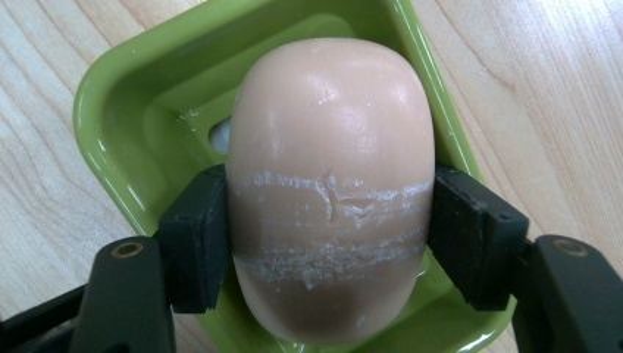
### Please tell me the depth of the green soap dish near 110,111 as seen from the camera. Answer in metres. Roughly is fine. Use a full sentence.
Judging by eye, the green soap dish near 110,111 is 0.08 metres from the camera.

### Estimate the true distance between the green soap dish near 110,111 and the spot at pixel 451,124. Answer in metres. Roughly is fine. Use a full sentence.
distance from the green soap dish near 110,111 to the spot at pixel 451,124 is roughly 0.09 metres

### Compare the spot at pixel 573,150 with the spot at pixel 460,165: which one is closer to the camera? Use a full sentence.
Weighing the spot at pixel 573,150 against the spot at pixel 460,165 for camera distance, the nearer is the spot at pixel 460,165.

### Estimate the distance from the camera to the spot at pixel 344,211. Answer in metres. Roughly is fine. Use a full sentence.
The depth of the spot at pixel 344,211 is 0.07 metres.

